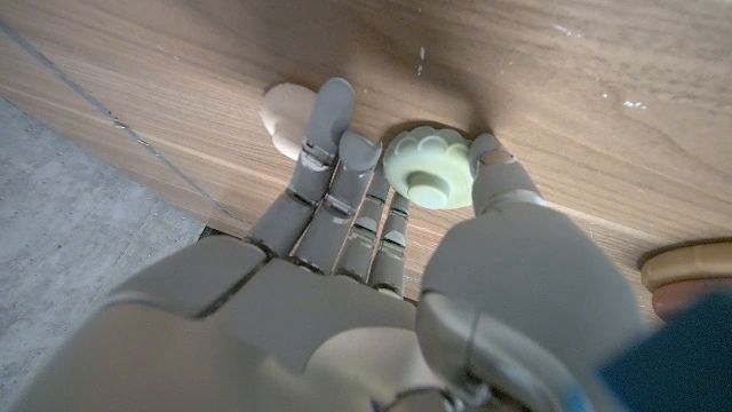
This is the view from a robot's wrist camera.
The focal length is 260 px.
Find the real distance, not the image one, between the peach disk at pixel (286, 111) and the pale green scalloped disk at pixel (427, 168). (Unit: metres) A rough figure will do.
0.08 metres
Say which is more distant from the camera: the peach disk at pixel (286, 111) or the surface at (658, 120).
The peach disk at pixel (286, 111)
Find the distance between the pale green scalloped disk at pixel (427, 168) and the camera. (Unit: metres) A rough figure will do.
0.13 metres
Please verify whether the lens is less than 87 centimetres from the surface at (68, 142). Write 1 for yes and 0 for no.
1
